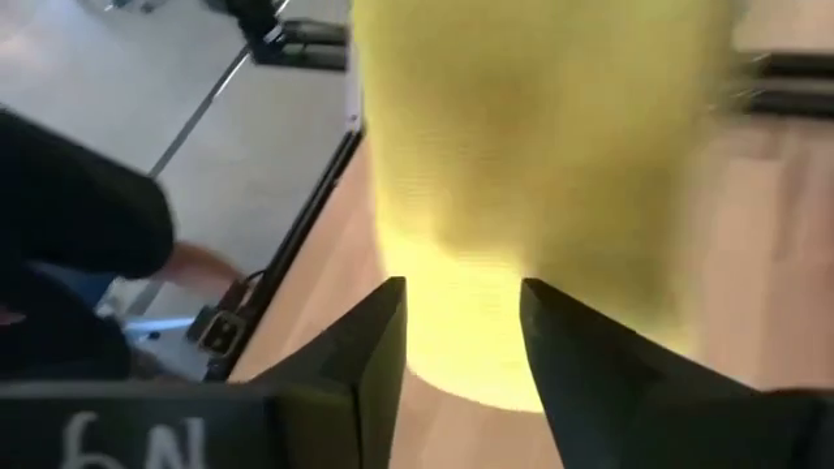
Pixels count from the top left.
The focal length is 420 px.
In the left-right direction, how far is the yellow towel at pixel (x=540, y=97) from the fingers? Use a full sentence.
I need to move sideways to line up with the yellow towel at pixel (x=540, y=97), and the move is 2.1 centimetres right.

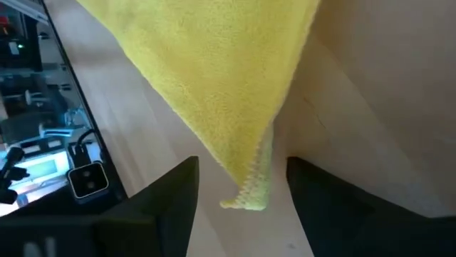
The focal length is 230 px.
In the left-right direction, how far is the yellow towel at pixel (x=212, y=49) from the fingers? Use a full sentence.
I need to move sideways to line up with the yellow towel at pixel (x=212, y=49), and the move is 1.7 centimetres left.

